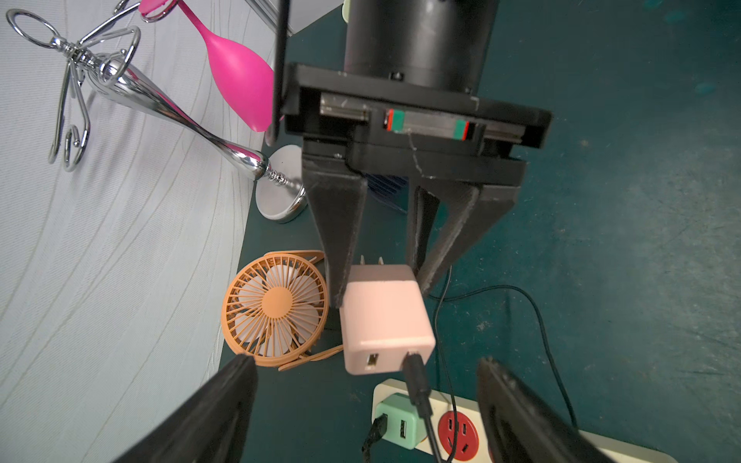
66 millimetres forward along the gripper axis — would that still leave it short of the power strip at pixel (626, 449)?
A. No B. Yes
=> A
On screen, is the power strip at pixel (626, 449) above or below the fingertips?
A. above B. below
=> B
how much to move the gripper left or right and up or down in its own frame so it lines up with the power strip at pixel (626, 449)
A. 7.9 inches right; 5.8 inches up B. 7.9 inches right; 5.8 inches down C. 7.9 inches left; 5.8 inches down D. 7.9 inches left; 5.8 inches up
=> B
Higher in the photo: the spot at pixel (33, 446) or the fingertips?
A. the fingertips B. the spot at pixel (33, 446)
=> A
